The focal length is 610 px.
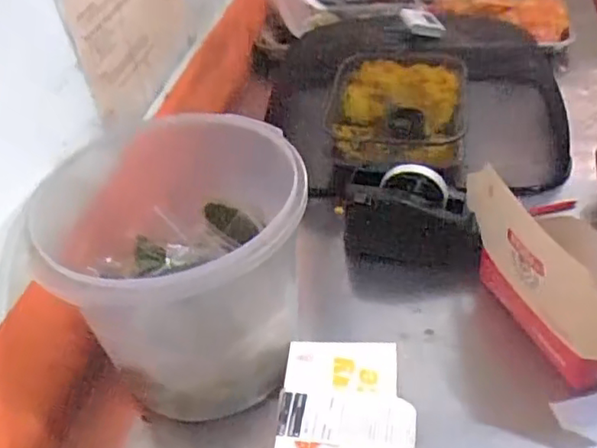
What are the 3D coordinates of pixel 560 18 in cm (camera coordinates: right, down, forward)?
(49.1, -38.5, 115.1)

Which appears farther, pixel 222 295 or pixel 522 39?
pixel 522 39

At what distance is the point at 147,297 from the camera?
0.481 metres

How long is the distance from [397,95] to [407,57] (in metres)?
0.104

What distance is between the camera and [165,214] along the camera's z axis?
2.273ft

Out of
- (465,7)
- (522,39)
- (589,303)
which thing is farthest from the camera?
(465,7)

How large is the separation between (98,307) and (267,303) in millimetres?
148

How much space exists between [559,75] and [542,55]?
1.90 inches

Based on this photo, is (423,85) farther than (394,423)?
Yes

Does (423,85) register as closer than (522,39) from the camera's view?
Yes

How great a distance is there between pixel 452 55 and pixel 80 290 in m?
0.781

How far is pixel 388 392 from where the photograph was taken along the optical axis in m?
0.579

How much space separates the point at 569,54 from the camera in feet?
3.481

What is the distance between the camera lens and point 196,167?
66.2 cm

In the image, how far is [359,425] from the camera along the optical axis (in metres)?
0.552

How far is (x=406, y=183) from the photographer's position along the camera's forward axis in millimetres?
765

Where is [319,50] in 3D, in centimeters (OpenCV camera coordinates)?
(3.8, -31.2, 110.2)

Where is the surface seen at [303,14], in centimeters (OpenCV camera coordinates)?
(1.0, -39.7, 116.2)

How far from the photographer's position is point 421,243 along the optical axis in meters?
0.753

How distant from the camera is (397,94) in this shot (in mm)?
973

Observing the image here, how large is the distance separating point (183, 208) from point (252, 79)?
47.1 centimetres

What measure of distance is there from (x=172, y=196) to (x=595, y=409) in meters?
0.488

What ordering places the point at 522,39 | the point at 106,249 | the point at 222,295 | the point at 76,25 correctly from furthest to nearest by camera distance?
the point at 522,39 → the point at 106,249 → the point at 76,25 → the point at 222,295
